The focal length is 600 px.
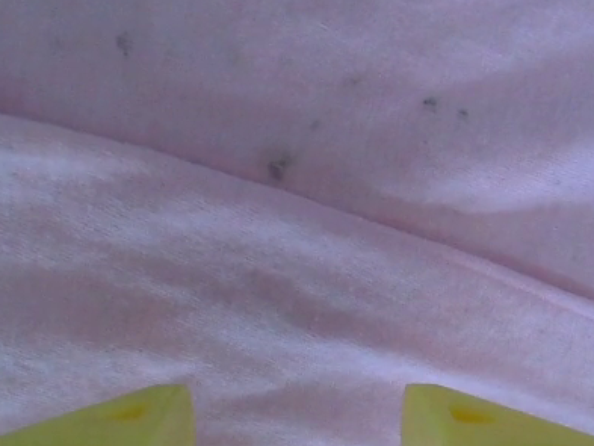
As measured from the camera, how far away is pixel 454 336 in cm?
12.0

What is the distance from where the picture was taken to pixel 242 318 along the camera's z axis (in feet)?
0.367

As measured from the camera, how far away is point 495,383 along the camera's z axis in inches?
4.84

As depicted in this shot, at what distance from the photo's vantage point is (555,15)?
0.109 m

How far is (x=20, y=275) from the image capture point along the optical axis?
0.104 metres

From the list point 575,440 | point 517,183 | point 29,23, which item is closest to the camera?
point 575,440

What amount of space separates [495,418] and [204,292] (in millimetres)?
54

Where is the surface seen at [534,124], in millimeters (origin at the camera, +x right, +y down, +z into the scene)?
(46, -19, 113)

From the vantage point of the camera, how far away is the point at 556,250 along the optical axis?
4.71 inches

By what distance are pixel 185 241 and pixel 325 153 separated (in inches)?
1.18

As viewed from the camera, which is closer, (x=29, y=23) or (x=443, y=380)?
(x=29, y=23)

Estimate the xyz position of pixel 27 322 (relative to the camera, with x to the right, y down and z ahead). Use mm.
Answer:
(-48, 18, 105)

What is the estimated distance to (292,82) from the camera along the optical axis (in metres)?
0.104

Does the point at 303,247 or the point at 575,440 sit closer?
the point at 575,440

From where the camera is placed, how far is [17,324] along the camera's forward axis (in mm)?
105

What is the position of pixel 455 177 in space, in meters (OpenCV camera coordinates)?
(0.030, -0.009, 0.113)

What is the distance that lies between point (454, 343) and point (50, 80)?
0.295 ft

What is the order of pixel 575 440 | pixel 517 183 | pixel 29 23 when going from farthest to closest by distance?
pixel 517 183 > pixel 29 23 > pixel 575 440

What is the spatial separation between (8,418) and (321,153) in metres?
0.075

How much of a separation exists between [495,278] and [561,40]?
1.87 inches

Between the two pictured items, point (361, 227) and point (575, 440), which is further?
point (361, 227)

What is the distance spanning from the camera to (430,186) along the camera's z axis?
0.369 ft
